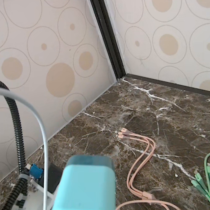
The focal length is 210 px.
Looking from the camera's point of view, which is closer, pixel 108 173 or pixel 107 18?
pixel 108 173

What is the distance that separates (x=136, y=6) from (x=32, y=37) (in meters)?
0.30

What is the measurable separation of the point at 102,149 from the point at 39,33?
358 mm

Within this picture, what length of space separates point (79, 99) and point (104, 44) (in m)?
0.20

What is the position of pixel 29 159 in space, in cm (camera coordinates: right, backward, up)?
(-22.0, -58.4, -15.0)

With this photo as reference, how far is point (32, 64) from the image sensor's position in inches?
23.95

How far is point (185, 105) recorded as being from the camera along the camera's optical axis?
1.782 feet

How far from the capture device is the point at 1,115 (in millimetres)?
582

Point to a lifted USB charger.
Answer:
(84, 202)

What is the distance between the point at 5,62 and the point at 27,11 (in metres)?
0.14

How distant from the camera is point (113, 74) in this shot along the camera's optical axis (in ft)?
2.68

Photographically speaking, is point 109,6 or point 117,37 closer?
point 109,6

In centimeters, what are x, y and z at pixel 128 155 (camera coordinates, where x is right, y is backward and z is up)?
(5.0, -47.8, -10.9)

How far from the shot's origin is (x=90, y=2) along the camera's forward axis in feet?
2.24

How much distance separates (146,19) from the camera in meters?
0.61

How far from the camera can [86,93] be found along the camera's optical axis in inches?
29.93

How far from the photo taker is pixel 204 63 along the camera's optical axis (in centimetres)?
55.5

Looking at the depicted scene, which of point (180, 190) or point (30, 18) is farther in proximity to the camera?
point (30, 18)
